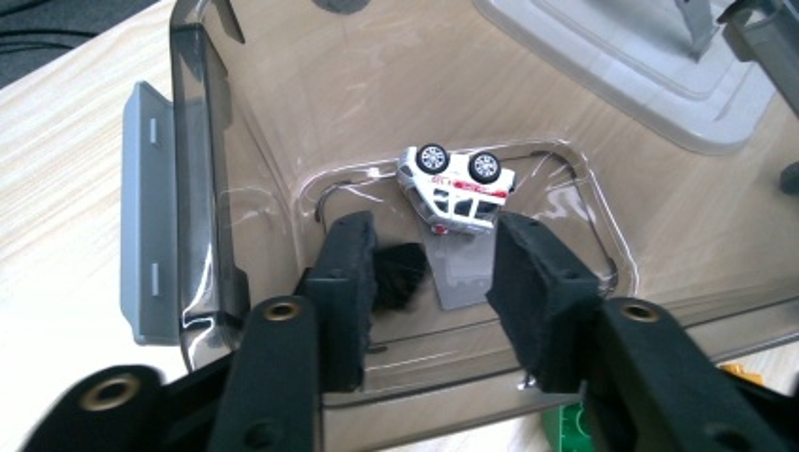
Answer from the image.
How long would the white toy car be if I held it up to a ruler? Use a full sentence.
The longest visible dimension of the white toy car is 60 millimetres.
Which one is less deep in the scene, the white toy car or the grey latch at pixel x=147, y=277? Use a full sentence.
Looking at the white toy car and the grey latch at pixel x=147, y=277, what sits nearer the lens is the grey latch.
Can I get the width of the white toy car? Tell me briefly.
The white toy car has a width of 42 millimetres.
